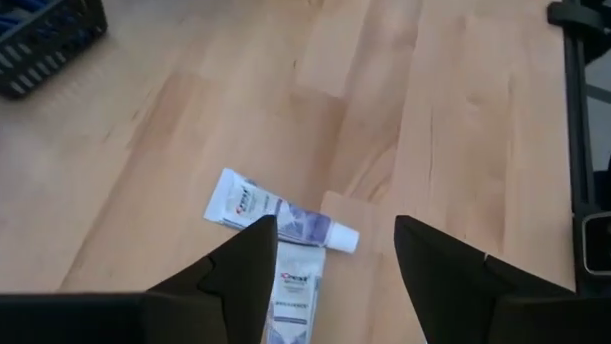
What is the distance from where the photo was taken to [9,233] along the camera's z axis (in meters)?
0.20

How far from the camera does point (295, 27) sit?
0.931ft

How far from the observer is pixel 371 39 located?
0.29 m

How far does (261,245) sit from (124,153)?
18.5 cm

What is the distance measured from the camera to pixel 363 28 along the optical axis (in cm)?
29.3

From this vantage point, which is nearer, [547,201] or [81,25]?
[81,25]

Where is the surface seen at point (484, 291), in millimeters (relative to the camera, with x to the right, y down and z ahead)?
(33, 22, 59)

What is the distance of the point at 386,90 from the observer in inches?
10.72

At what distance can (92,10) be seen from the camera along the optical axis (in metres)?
0.23

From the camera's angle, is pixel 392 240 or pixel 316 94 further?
pixel 316 94

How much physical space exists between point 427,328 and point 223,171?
17.5 cm

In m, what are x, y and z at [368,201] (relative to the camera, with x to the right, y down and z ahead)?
(0.046, 0.022, 0.235)

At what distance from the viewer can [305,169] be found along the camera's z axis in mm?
238

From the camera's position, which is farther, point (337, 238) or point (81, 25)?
point (81, 25)

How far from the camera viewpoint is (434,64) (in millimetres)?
289

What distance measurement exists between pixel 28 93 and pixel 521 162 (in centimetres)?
38.1

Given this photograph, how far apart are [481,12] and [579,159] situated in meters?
0.17

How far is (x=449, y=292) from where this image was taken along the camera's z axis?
7.2 centimetres

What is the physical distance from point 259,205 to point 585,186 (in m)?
0.27

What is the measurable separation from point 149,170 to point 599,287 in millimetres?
324

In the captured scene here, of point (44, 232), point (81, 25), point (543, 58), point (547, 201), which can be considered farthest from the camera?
point (543, 58)

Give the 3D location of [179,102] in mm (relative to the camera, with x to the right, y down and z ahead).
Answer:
(-95, -52, 244)

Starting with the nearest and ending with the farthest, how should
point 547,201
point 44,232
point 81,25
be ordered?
point 44,232, point 81,25, point 547,201
